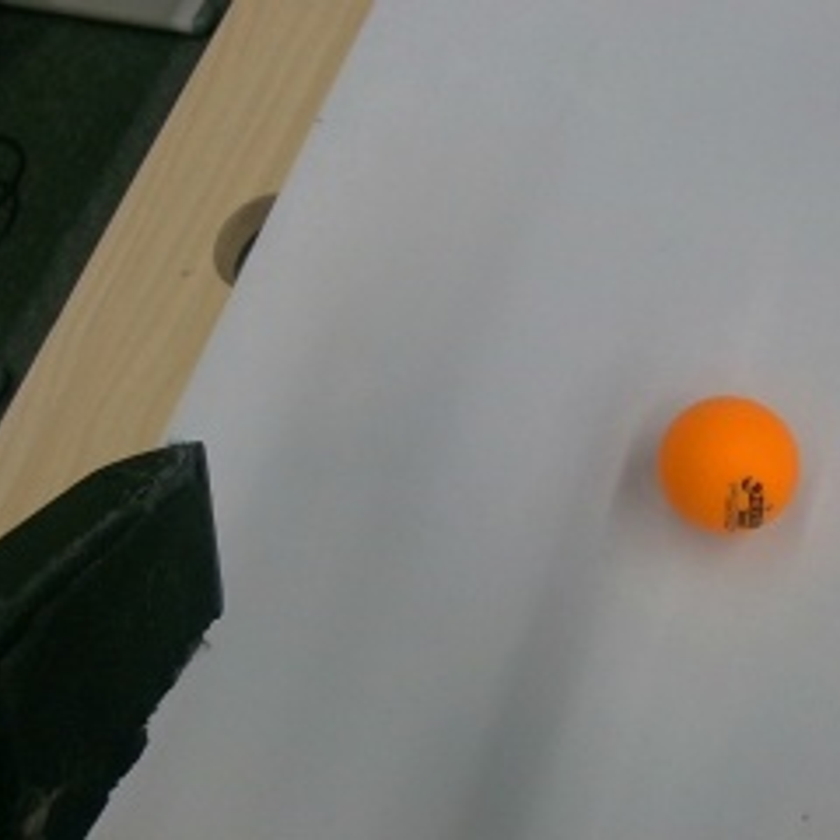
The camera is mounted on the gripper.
**Suppose the robot is aiming for the ball but is positioned above the wooden strip by mistake. To fix this, should it move right or left?**
Right

**If a tape measure were stretched from the wooden strip to the ball, which way would it unroll in the image, left or right?**
Right

**Scanning this photo from bottom to top, which of the ball or the wooden strip do you reach last?**
The wooden strip

**Were the photo printed and hung upside down on a wall, which of the wooden strip or the ball would be seen nearer the floor?**
The wooden strip

